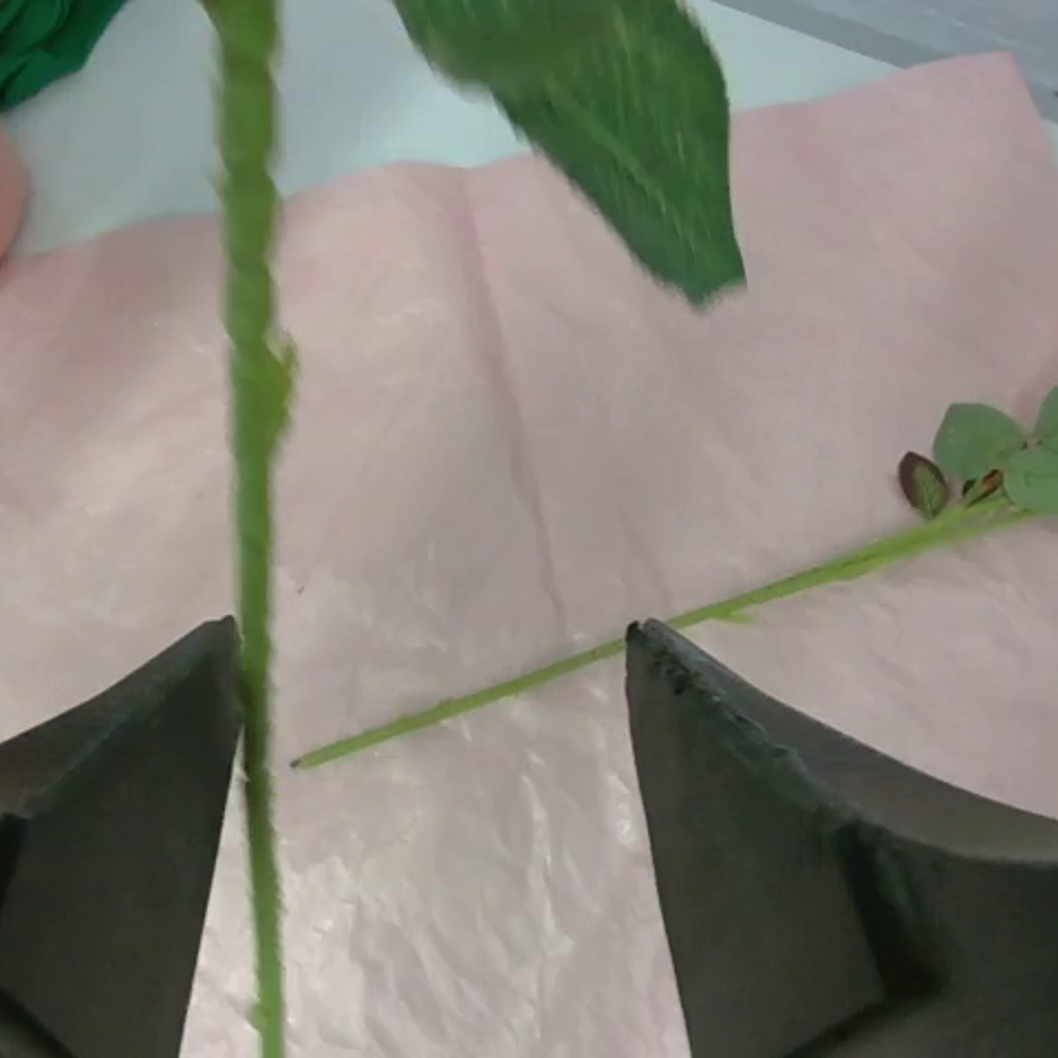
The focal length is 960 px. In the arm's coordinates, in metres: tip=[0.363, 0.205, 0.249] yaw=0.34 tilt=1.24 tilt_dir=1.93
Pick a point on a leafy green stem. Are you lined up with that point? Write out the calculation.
Leafy green stem: pixel (968, 519)
Spot straight below the gripper: (479, 781)
Gap right in the image: about 0.192 m
Gap up in the image: about 0.095 m
Image right, in the arm's axes = (cos(yaw), sin(yaw)) = (cos(0.34), sin(0.34)) = (0.943, 0.333)
Image up, in the arm's axes = (-sin(yaw), cos(yaw)) = (-0.333, 0.943)
Move = gap right * image right + gap up * image up = 0.192 * (0.943, 0.333) + 0.095 * (-0.333, 0.943) = (0.149, 0.154) m
Target = tip + move = (0.363, 0.205) + (0.149, 0.154) = (0.512, 0.359) m
Length of the move = sqrt(0.149^2 + 0.154^2) = 0.214 m
Lined up (within 0.02 m)? 0.214 >= 0.02, so no
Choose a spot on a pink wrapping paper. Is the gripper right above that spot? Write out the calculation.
Pink wrapping paper: pixel (578, 457)
Spot straight below the gripper: (479, 781)
Gap right in the image: about 0.044 m
Gap up in the image: about 0.134 m
Image right, in the arm's axes = (cos(yaw), sin(yaw)) = (cos(0.34), sin(0.34)) = (0.943, 0.333)
Image up, in the arm's axes = (-sin(yaw), cos(yaw)) = (-0.333, 0.943)
Move = gap right * image right + gap up * image up = 0.044 * (0.943, 0.333) + 0.134 * (-0.333, 0.943) = (-0.003, 0.141) m
Target = tip + move = (0.363, 0.205) + (-0.003, 0.141) = (0.360, 0.346) m
Length of the move = sqrt((-0.003)^2 + 0.141^2) = 0.141 m
Lined up (within 0.02 m)? 0.141 >= 0.02, so no
